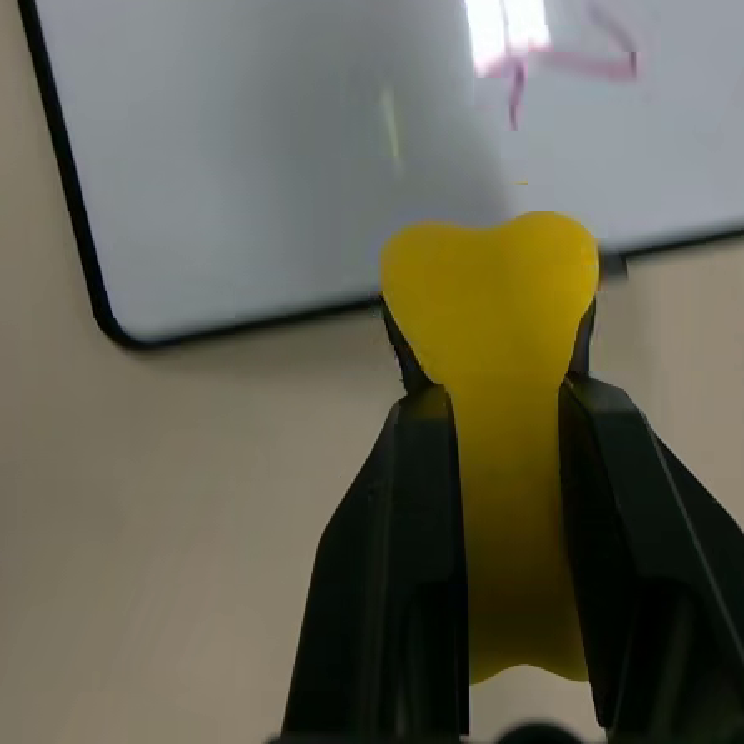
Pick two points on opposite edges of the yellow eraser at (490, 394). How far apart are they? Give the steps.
Real size ≈ 6.4 cm
Opposite edges: (490, 227), (490, 676)
Apparent size = 676 - 227 = 449 px
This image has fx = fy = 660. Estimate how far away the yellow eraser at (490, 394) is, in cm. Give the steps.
Distance from the camera = focal length · real size / apparent size = 660 · 6.4 / 449 = 9.4 cm
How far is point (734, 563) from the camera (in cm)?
6.2
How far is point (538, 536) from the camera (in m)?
0.082
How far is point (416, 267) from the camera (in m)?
0.101
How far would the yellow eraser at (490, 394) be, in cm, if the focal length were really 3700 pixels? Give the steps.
Distance from the camera = focal length · real size / apparent size = 3700 · 6.4 / 449 = 52.7 cm
